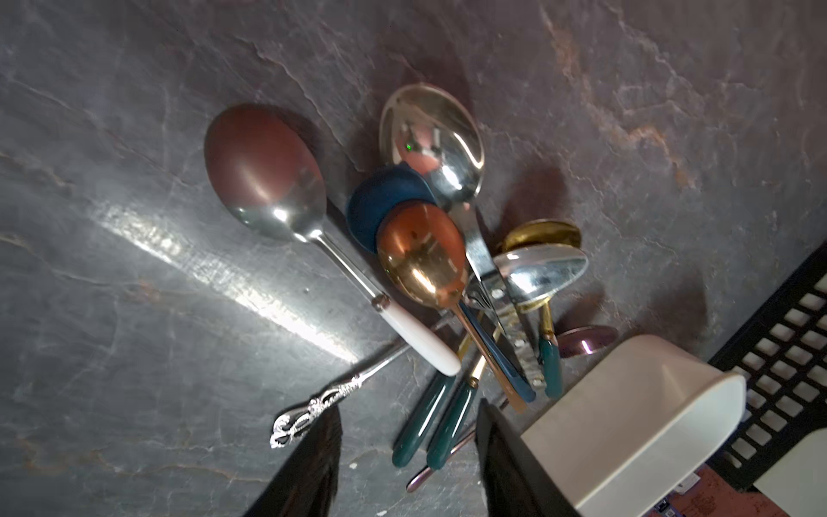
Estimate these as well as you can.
Question: Which way in the onboard image, up or down, gets the tool pointing at the spoon at pixel (262, 167)?
Answer: up

Question: In image terms, is the spoon at pixel (262, 167) left of the end effector?
Answer: yes

Question: What's the range from the camera to the spoon at pixel (262, 167)?
Answer: roughly 0.098 meters

